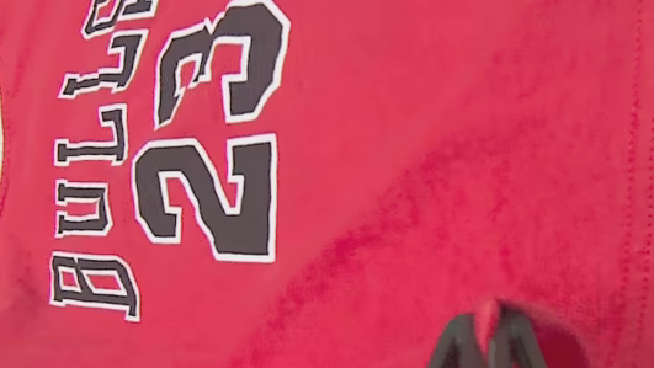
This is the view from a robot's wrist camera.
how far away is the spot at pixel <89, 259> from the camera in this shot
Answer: 27.6 centimetres
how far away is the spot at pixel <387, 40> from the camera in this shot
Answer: 17.7 centimetres
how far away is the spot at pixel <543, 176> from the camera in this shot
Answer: 13.4 centimetres
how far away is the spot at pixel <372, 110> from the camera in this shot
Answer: 17.5 centimetres
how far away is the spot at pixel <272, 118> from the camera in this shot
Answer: 20.6 centimetres
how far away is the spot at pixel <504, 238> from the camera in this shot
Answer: 13.8 centimetres
